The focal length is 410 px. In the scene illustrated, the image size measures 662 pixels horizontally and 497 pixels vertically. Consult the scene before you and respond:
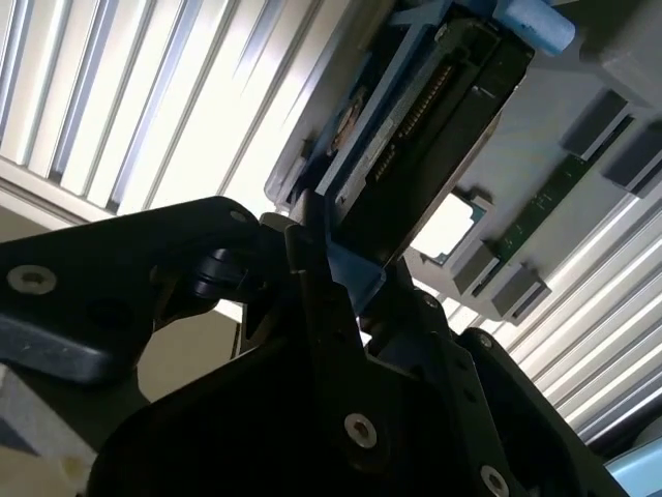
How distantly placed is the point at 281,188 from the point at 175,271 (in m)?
0.18

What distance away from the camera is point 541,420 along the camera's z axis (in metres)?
0.09

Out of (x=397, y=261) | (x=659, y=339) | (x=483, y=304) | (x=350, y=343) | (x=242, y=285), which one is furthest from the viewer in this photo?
(x=659, y=339)

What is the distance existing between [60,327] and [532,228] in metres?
0.27

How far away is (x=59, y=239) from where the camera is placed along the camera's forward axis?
7.6 centimetres

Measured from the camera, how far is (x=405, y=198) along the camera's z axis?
0.387ft

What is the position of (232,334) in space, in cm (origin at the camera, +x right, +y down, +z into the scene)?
(-7.9, 7.0, 32.9)

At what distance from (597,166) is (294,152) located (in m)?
0.19

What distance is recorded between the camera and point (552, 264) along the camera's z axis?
0.946 ft

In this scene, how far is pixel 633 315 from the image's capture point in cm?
31.6

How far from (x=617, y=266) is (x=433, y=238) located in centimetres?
14.7

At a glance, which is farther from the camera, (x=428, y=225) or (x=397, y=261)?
(x=428, y=225)

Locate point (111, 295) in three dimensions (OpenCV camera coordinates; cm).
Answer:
(-3.8, 0.8, 7.0)

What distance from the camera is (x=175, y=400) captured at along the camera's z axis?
2.49 inches

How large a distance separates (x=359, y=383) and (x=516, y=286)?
0.24m

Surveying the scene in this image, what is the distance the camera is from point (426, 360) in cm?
9.3

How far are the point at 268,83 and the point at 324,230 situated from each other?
0.16 m

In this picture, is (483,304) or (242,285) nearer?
(242,285)

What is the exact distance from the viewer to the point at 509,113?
9.58 inches

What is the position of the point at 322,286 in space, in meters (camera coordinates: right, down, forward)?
(-0.002, 0.009, 0.093)

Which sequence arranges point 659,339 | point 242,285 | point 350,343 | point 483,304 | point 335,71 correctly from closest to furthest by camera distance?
point 350,343
point 242,285
point 335,71
point 483,304
point 659,339

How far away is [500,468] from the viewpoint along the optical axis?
2.70 inches

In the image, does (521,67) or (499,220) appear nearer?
(521,67)
